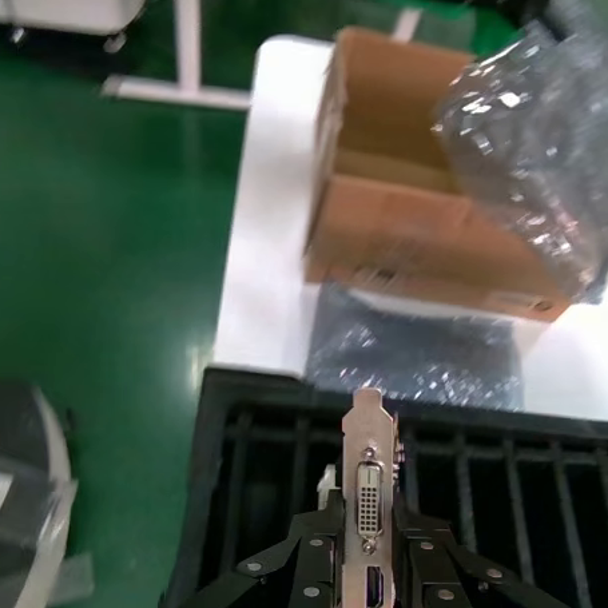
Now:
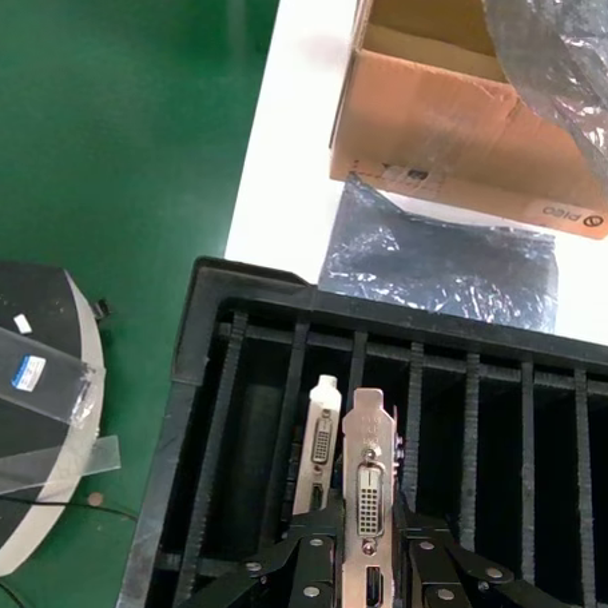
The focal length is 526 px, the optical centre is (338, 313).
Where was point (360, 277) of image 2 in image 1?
[342, 372]
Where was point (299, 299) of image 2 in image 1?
[302, 398]
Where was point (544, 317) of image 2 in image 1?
[512, 397]
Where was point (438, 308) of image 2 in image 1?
[418, 395]
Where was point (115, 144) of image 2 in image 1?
[79, 257]
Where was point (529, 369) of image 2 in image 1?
[511, 445]
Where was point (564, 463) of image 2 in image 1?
[553, 531]
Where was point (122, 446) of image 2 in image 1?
[95, 567]
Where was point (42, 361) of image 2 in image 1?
[9, 479]
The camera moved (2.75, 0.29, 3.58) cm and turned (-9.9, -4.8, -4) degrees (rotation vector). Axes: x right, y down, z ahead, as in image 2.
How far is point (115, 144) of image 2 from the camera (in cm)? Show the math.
Match in image 1: (79, 257)
Lens distortion: small
Without the rotation = (79, 257) rotated by (9.9, 4.8, 4) degrees = (131, 150)
Disparity in x = 131 - 115 = 16 px
Pixels from centre = 131 - 338 = -207 px
Depth = (focal length * move right - pixels from centre * move ahead) / disparity = (526 * 2.75 - (-207) * 3.58) / 16 = (1446.5 - (-741.06)) / 16 = 2187.56 / 16 = 136.7 cm
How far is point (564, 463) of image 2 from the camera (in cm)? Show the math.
Match in image 1: (553, 531)
Lens distortion: small
Without the rotation = (553, 531) rotated by (9.9, 4.8, 4) degrees = (580, 452)
Disparity in x = 580 - 564 = 16 px
Pixels from centre = 580 - 338 = 242 px
Depth = (focal length * move right - pixels from centre * move ahead) / disparity = (526 * 2.75 - 242 * 3.58) / 16 = (1446.5 - 866.36) / 16 = 580.14 / 16 = 36.3 cm
